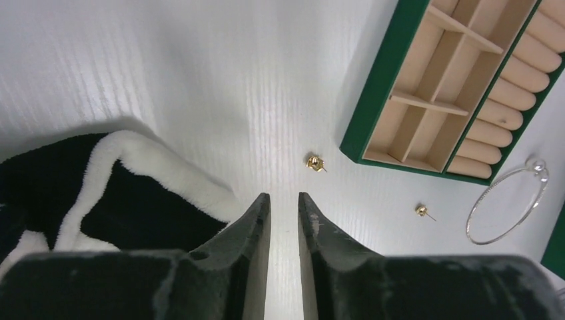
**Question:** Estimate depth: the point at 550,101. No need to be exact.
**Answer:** The camera is 11 inches from the point at 550,101.

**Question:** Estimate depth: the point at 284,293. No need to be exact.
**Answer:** The camera is 10 inches from the point at 284,293.

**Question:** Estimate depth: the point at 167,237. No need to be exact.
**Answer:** The camera is 7 inches from the point at 167,237.

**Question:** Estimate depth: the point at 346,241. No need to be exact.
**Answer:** The camera is 3 inches from the point at 346,241.

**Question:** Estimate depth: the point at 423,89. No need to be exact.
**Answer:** The camera is 8 inches from the point at 423,89.

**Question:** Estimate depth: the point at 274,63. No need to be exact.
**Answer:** The camera is 7 inches from the point at 274,63.

